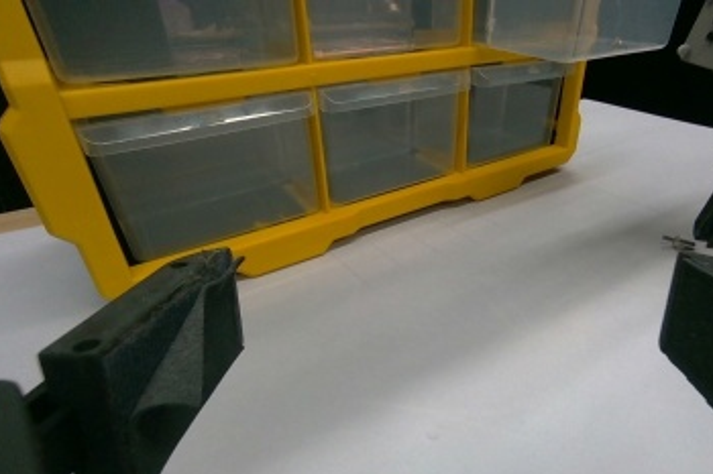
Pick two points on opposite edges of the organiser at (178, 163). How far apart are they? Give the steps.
Physical size ≈ 40.3 cm
Edge pixels: (7, 148), (573, 148)
Size in the image = 573 − 7 = 566 px
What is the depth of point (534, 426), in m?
0.186
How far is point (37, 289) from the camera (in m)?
0.275
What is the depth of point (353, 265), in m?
0.294
